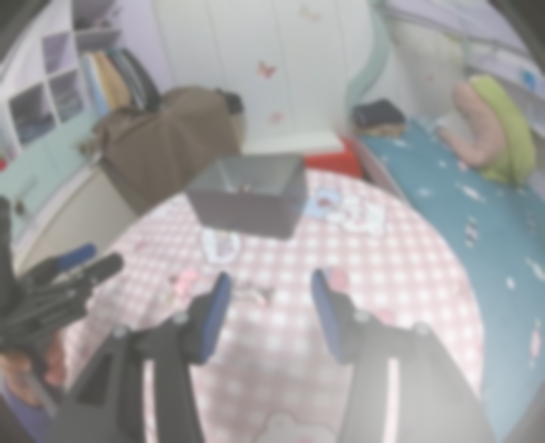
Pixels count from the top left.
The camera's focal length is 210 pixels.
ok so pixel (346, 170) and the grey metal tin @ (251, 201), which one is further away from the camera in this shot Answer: pixel (346, 170)
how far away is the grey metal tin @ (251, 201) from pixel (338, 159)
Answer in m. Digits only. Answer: 1.085
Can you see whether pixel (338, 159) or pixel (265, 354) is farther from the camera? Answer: pixel (338, 159)
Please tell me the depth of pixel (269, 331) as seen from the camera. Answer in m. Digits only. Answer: 0.179
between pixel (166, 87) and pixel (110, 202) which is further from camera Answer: pixel (166, 87)
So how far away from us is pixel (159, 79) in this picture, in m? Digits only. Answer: 1.027
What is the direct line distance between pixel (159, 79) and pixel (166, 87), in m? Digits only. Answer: 0.083
